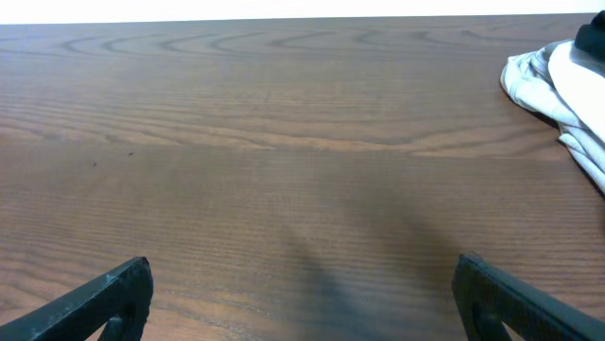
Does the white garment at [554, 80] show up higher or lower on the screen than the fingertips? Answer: higher
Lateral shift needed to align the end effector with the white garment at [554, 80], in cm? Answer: 26.5 cm right
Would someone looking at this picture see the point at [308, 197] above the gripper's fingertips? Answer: yes
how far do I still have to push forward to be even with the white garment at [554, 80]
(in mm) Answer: 257 mm
